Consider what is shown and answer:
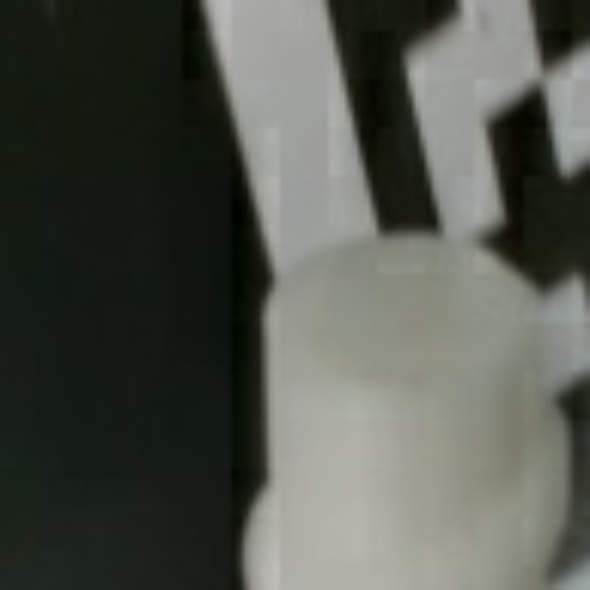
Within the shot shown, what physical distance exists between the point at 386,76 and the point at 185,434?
30mm

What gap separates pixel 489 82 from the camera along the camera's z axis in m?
0.09

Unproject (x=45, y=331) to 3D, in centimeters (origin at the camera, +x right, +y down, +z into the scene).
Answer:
(-2.6, 0.2, 10.0)

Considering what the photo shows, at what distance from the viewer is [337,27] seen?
0.09 m

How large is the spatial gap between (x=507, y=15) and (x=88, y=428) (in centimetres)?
4.9

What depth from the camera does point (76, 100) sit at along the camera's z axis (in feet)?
0.31

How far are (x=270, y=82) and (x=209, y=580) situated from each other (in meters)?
0.03

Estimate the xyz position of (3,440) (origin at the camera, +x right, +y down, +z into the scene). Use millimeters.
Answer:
(-31, 9, 103)

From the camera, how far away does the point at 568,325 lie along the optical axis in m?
0.10

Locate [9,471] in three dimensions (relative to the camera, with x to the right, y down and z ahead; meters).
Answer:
(-0.030, 0.011, 0.103)

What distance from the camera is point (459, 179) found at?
9.5cm

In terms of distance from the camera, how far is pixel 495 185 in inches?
3.73

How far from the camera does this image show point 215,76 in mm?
94

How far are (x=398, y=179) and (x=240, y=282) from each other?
17 mm

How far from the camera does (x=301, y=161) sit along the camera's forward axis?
95mm

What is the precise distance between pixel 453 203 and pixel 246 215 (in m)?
0.02

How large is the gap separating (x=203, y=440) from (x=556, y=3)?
4.3 cm

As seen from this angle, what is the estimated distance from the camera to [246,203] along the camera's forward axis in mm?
97
